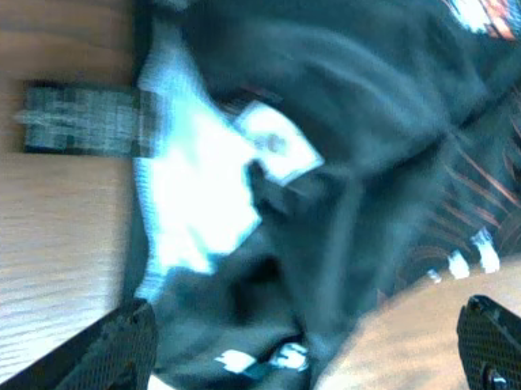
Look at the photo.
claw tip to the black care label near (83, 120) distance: 14 cm
